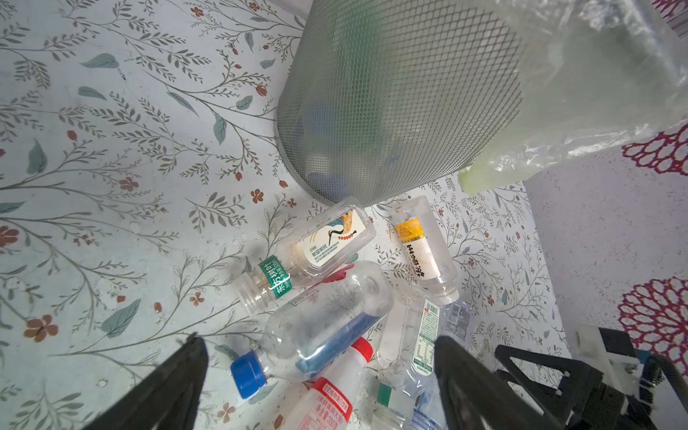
Should the robot move its gripper left or right to line up with the blue cap @ x=247, y=371?
Answer:
left
what vertical direction in the picture gets the gripper away from the blue cap @ x=247, y=371, down or up?
Answer:
up
Straight-line from the fingertips, is the blue-capped bottle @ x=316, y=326 at most 10 cm away?
Answer:
No
